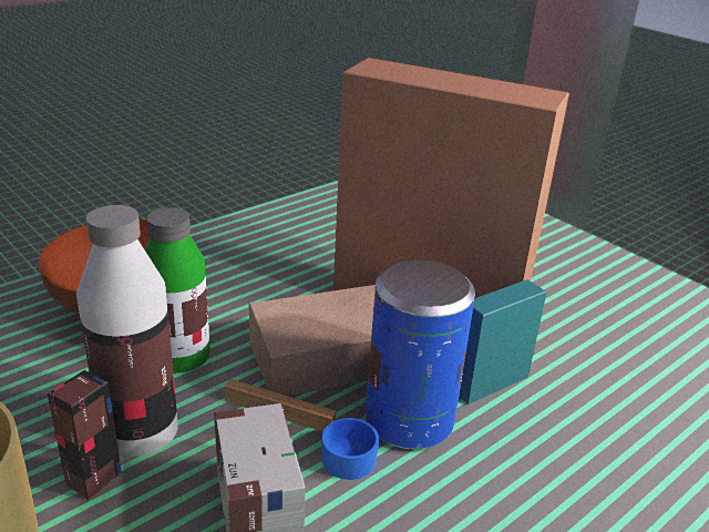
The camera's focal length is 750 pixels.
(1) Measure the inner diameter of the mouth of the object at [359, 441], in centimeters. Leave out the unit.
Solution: 3.5
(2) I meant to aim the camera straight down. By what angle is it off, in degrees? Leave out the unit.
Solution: 59
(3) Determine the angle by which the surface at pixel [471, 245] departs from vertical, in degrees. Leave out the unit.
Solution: 0
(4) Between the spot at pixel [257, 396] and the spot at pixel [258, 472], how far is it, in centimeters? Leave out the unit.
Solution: 12.1
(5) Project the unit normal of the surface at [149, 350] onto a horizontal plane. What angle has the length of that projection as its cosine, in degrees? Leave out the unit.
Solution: 0
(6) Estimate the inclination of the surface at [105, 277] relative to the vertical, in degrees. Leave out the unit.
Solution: 23
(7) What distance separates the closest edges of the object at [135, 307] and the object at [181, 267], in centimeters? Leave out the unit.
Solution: 3.7
